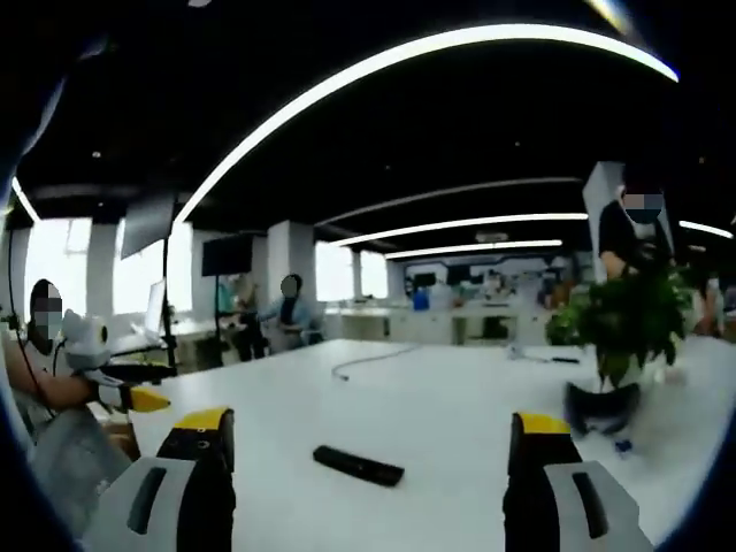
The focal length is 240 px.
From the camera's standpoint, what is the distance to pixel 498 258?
4.539 metres

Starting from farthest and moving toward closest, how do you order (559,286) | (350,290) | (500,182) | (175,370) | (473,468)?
(350,290)
(500,182)
(559,286)
(175,370)
(473,468)

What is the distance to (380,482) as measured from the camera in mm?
265

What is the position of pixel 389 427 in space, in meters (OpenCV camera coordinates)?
(0.038, 0.261, 0.432)

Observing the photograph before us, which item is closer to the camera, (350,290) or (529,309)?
(529,309)

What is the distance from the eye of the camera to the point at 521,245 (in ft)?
14.280

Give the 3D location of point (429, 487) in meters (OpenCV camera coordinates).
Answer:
(0.081, 0.261, 0.249)

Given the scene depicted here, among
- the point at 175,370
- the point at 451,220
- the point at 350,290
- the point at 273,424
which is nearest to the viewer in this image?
the point at 273,424

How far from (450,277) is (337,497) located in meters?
4.924

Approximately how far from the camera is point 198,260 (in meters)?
3.131

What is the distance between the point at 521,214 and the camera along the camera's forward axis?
140.38 inches

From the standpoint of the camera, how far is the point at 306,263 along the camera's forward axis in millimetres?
3959

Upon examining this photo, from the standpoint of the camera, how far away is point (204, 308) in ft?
10.306

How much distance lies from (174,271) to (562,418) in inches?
165.40

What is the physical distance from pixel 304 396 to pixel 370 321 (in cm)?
293.8

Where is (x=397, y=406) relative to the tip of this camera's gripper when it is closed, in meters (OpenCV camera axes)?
(0.052, 0.203, 0.398)

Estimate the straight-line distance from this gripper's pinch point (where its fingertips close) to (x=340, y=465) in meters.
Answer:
0.269

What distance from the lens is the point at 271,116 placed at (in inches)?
55.44

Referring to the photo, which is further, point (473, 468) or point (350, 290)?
point (350, 290)

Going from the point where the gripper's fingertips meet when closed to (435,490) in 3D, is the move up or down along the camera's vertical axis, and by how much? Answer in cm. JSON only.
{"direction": "down", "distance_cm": 20.5}

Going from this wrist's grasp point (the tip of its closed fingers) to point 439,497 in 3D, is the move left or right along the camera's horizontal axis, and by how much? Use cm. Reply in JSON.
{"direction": "right", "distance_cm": 7.9}

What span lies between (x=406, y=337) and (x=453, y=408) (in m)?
2.364

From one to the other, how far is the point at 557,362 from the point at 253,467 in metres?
0.906

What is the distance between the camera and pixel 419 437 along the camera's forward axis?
0.383 metres

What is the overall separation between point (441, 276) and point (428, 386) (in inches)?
176.73

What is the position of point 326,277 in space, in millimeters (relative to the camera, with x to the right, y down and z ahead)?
(-887, -360, 4862)

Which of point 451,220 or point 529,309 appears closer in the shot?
point 529,309
